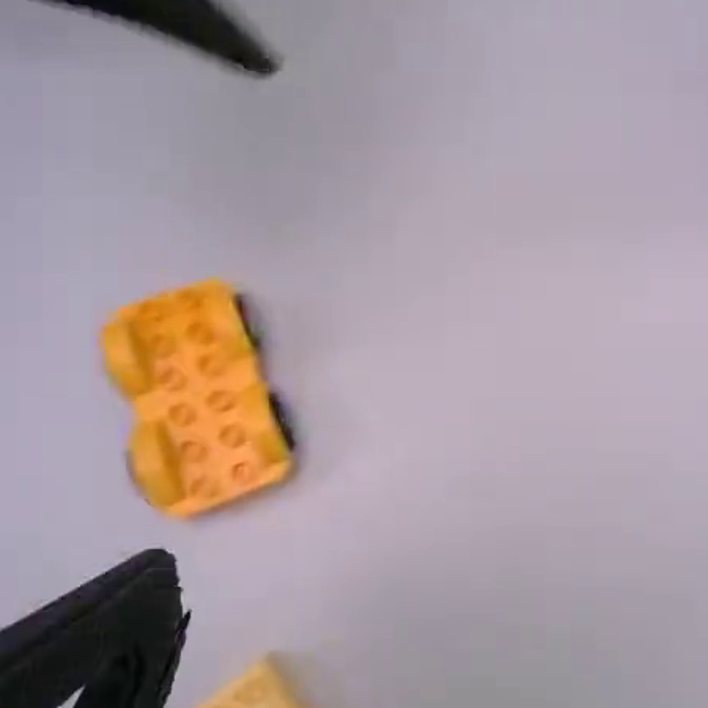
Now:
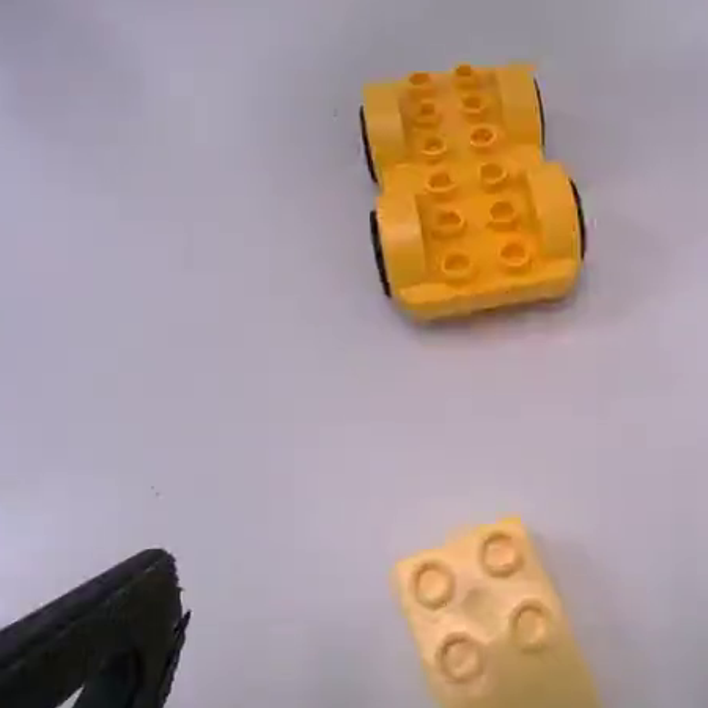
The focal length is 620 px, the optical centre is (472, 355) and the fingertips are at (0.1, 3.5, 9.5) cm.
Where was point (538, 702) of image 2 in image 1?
out of view
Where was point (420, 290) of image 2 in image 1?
[175, 507]
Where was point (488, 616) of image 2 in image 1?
out of view
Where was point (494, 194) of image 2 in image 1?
[222, 414]
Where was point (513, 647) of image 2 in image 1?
out of view
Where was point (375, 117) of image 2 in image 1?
[113, 354]
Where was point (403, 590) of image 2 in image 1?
out of view
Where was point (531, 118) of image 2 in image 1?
[238, 341]
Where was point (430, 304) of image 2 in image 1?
[185, 510]
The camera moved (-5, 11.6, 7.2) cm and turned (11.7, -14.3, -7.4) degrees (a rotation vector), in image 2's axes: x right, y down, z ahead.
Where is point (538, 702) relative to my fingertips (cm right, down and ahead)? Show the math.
Match in image 1: out of view, so can't triangulate
Depth by eye: about 12.5 cm
Right of the camera = (x - centre x) * depth / focal length = (538 - 472) * 12.5 / 620 = 1.3 cm
Down from the camera = (y - centre y) * depth / focal length = (702 - 355) * 12.5 / 620 = 7.0 cm
From the fingertips = (right, down, depth) - fingertips = (1.3, 7.0, 12.5) - (0.1, 3.5, 9.5) = (1.2, 3.5, 3.0) cm
If I closed now, would that point be between the fingertips? no
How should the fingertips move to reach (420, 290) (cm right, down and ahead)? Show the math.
Match in image 1: (175, 507)
Lens distortion: small
Without the rotation = (175, 507) rotated by (-11.7, 14.3, 7.4) degrees = (311, 600)
Shift in y = 600 - 290 = 310 px
Pixels from centre = 600 - 355 = 245 px
Depth = (focal length * move down - pixels from centre * move ahead) / shift = (620 * 11.6 - 245 * 7.2) / 310 = (7192 - 1764) / 310 = 5428 / 310 = 17.5 cm
Right of the camera = (x - centre x) * depth / focal length = (420 - 472) * 17.5 / 620 = -1.5 cm
Down from the camera = (y - centre y) * depth / focal length = (290 - 355) * 17.5 / 620 = -1.8 cm
From the fingertips = (right, down, depth) - fingertips = (-1.5, -1.8, 17.5) - (0.1, 3.5, 9.5) = (-1.6, -5.3, 8.0) cm
If I closed now, would that point be between the fingertips? no
